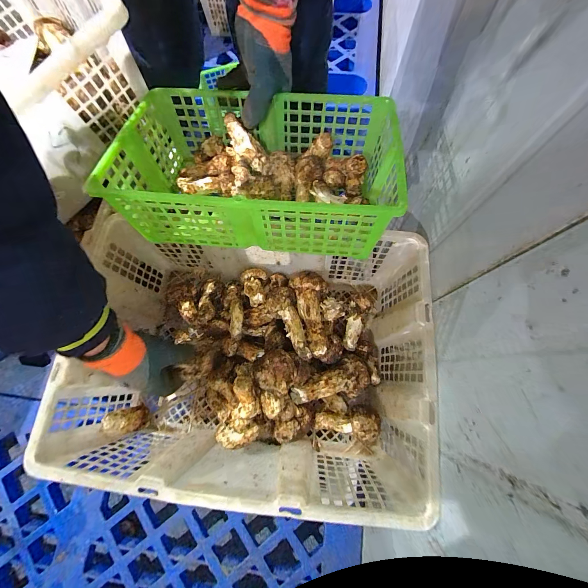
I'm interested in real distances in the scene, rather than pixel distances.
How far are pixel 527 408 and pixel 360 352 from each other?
0.279 meters

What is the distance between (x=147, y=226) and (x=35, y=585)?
29.84 inches

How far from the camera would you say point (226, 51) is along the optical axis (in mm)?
988

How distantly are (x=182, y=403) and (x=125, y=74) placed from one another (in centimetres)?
49.3

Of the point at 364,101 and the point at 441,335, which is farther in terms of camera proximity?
the point at 364,101

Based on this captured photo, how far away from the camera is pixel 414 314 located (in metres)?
0.355

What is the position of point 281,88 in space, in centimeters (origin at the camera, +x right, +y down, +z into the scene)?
(-1.7, -28.2, 37.1)

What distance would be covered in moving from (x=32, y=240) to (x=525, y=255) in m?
0.404

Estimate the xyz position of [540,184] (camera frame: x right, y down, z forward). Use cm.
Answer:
(19.7, -8.7, 21.5)

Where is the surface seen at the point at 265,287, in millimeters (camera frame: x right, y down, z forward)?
(-54, -12, 515)

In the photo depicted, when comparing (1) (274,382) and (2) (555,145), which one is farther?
(1) (274,382)

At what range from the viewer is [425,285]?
35.8 centimetres

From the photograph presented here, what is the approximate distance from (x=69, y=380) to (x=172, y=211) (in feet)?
0.864

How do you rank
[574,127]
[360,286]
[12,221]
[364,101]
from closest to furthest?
[574,127], [12,221], [364,101], [360,286]

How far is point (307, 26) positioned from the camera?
0.346m

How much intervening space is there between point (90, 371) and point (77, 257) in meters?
0.192

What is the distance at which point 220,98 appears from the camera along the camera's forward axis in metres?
0.389

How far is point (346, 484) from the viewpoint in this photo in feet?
1.192

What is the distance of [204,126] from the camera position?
1.369ft

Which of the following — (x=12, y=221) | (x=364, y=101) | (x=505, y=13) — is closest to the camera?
(x=12, y=221)

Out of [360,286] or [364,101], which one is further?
[360,286]

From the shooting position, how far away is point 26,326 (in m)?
0.231

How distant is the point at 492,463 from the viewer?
22.0 cm
